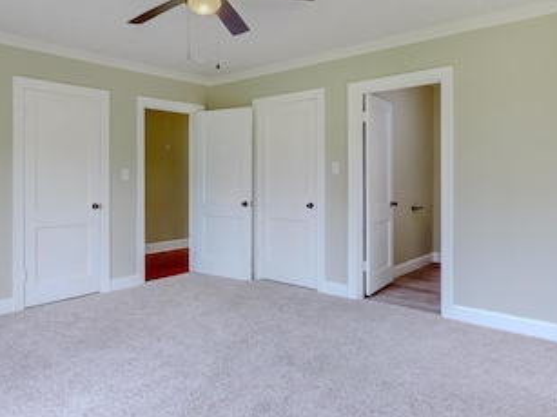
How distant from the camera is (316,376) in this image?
2748 millimetres

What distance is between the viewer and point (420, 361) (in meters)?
3.03

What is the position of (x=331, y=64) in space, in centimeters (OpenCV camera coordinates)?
(49, -145, 453)

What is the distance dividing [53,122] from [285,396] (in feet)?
10.6

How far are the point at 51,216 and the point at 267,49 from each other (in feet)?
8.59

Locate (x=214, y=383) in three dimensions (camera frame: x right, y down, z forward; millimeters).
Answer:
(-386, 1009, 2585)

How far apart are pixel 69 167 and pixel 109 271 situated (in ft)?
3.76

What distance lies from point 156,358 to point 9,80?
8.97 feet

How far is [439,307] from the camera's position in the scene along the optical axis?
4.26 m

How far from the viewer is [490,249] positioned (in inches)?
148

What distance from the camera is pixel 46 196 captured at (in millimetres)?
3987

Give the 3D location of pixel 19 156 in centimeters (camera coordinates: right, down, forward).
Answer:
(-234, -46, 375)

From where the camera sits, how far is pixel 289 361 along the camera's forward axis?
2.94 metres

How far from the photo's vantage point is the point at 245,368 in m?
2.80

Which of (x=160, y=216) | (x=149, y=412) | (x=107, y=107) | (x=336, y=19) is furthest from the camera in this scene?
(x=160, y=216)

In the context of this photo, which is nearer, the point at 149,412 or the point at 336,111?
the point at 149,412

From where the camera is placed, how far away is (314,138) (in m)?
4.70

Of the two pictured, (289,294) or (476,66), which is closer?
(476,66)

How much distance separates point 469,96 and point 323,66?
145 cm

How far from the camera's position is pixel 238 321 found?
3688 mm

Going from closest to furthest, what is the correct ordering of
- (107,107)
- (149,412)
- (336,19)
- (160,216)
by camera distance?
(149,412) < (336,19) < (107,107) < (160,216)

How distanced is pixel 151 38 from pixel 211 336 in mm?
2571

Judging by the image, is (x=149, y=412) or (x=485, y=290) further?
(x=485, y=290)
